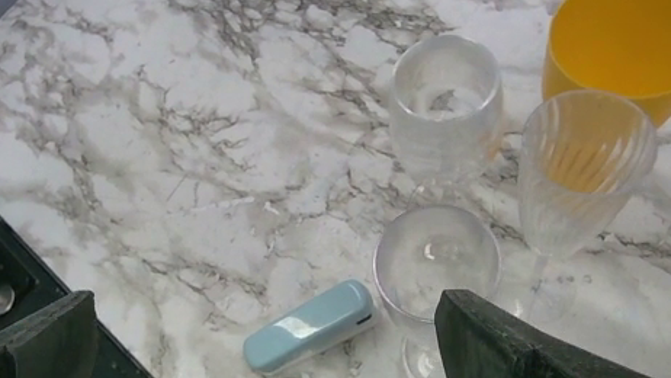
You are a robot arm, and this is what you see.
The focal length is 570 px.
(1) How broad is the blue case at (340, 313), in centimetres?
Solution: 3.7 cm.
(2) Estimate the actual length of the blue case at (340, 313). Give it in centimetres.
Solution: 10.4 cm.
(3) How far away from the viewer does the blue case at (340, 313) sit, in centimetres?
Solution: 40.7 cm.
(4) depth of the yellow cup at (633, 37)
Give it in centimetres.
Solution: 33.4 cm.
